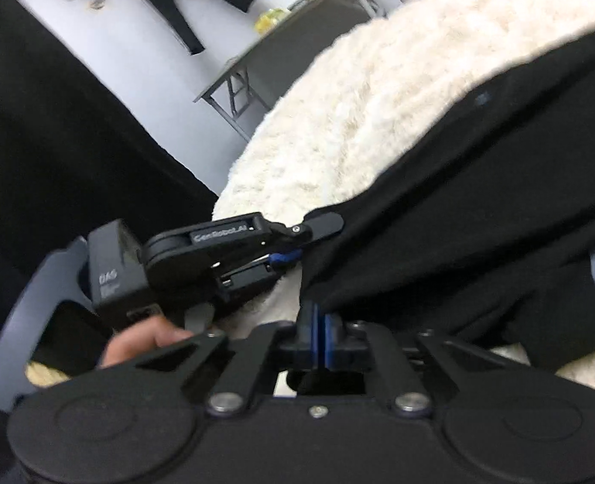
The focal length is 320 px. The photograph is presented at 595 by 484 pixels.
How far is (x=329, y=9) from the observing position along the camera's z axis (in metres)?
1.27

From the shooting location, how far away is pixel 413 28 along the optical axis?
359mm

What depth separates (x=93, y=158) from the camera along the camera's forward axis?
4.163 ft

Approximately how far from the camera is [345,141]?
0.30m

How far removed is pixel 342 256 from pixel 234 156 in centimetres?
207.1

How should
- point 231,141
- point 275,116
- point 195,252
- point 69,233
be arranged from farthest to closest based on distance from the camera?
point 231,141
point 69,233
point 275,116
point 195,252

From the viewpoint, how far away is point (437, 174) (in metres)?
0.15

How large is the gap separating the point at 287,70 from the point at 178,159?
2.770 ft

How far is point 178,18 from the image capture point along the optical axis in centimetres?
140.9

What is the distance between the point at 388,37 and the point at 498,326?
0.49 metres

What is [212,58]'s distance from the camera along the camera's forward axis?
5.505 ft

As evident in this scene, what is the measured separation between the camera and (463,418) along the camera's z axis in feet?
0.16

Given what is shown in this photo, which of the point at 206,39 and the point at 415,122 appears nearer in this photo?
the point at 415,122

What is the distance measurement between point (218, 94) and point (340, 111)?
64.25 inches

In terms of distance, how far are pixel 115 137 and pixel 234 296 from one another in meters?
1.53

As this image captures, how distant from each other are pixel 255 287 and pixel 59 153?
1.46 metres

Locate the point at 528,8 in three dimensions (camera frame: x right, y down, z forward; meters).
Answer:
(0.242, -0.252, 0.202)

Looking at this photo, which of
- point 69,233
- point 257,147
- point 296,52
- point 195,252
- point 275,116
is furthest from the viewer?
point 296,52

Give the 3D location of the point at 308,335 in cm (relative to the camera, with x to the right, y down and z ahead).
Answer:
(0.3, 2.9, 9.8)

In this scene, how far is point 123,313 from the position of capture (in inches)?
7.53

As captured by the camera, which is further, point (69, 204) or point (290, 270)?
point (69, 204)

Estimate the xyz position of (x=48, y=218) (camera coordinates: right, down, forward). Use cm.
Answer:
(-110.4, -9.4, 108.8)

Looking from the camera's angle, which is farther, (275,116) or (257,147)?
(275,116)
